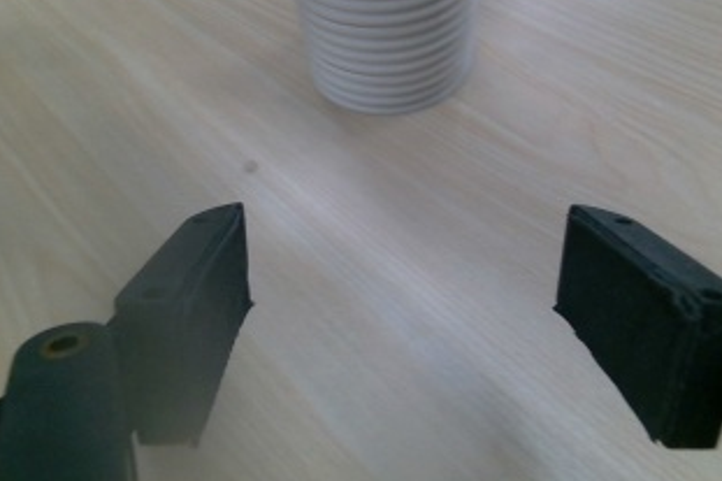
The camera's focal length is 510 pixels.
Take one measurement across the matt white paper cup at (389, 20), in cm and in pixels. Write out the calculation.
Physical size ~ 6.4 cm
Endpoints: (302, 20), (472, 20)
Size in pixels = 472 - 302 = 170 px
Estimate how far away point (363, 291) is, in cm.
16.3
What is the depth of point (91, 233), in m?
0.19
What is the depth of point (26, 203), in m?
0.20
